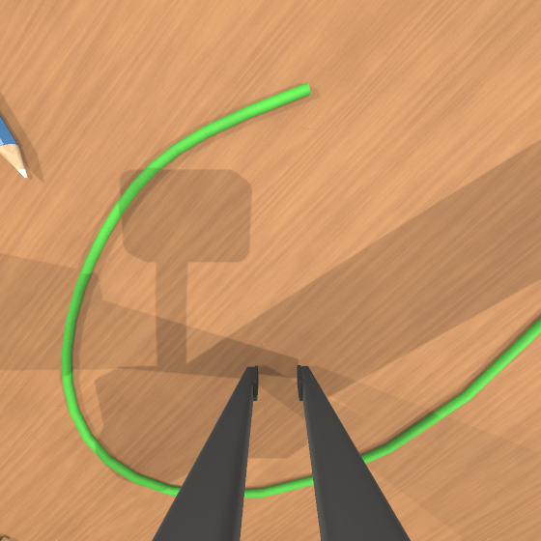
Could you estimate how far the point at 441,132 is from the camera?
13.1 centimetres

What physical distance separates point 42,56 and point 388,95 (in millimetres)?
154

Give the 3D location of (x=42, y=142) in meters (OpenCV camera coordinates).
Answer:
(-0.107, -0.060, 0.134)

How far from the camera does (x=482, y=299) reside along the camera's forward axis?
0.151m

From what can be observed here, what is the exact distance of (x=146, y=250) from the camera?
0.146 meters

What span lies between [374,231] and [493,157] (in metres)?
0.063

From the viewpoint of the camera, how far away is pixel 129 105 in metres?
0.130

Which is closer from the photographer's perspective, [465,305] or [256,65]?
[256,65]

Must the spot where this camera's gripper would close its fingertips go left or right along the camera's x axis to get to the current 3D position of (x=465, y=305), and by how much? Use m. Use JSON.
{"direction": "right", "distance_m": 0.100}

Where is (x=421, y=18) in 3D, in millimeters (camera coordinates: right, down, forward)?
(64, -106, 120)

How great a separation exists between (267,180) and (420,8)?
0.094 meters

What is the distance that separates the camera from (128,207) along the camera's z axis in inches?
5.55

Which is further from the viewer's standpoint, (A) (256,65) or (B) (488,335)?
(B) (488,335)

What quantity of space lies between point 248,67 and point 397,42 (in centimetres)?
6.5

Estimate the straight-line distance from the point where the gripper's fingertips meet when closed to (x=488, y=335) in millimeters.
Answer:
118

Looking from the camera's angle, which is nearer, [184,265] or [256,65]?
[256,65]

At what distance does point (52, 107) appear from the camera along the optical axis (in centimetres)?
13.0

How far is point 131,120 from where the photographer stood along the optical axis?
0.430ft

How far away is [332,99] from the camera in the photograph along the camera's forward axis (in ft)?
0.421

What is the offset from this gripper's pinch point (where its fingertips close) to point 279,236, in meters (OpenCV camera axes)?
(0.001, -0.075, -0.016)

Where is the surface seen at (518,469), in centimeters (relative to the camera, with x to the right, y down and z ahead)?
(15.5, 12.5, 17.9)

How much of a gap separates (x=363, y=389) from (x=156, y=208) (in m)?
0.151

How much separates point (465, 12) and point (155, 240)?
17.0 centimetres

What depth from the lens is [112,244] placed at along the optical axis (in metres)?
0.146
